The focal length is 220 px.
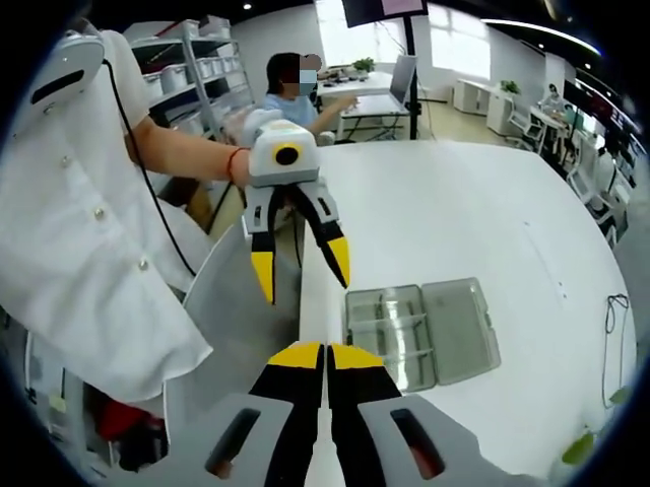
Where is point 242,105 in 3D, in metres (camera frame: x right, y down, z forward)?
(-1.083, -1.862, 2.181)

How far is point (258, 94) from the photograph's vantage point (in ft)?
9.188

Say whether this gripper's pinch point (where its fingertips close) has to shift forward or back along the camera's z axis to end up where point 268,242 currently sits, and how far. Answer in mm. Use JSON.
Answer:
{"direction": "forward", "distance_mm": 74}

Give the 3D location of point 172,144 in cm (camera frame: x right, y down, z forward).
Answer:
(-25.0, -16.9, 25.3)

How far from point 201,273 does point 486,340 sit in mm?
431

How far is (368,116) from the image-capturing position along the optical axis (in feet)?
2.286

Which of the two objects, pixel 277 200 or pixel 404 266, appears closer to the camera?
pixel 277 200

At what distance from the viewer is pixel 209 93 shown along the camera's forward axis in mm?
1755

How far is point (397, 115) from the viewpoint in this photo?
2.227ft

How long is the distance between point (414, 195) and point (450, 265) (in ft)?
0.719

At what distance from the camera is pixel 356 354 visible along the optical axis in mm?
94

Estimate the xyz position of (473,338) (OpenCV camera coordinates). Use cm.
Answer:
(22.7, 13.8, 25.2)

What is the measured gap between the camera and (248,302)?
306 millimetres

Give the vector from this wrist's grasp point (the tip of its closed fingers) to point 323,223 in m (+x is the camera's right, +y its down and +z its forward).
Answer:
(-0.006, -0.087, 0.091)

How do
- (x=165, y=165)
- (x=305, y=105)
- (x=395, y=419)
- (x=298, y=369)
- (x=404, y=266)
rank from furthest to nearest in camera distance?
(x=305, y=105) → (x=404, y=266) → (x=165, y=165) → (x=298, y=369) → (x=395, y=419)

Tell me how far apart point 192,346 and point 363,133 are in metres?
2.870

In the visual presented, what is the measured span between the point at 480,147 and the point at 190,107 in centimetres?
254.3

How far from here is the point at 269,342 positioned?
1.015ft

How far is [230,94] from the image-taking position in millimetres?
2005

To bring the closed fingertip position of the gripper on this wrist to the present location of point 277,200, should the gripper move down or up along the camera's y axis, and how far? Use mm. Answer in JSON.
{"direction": "up", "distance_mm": 117}

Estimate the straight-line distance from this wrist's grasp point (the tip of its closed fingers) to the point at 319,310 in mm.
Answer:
232

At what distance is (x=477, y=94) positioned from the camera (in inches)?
105.87

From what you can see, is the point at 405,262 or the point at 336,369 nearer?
the point at 336,369

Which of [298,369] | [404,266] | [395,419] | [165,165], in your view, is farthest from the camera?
[404,266]

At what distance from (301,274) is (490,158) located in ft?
2.642

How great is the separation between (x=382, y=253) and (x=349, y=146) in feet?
1.636

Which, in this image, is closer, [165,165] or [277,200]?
[277,200]
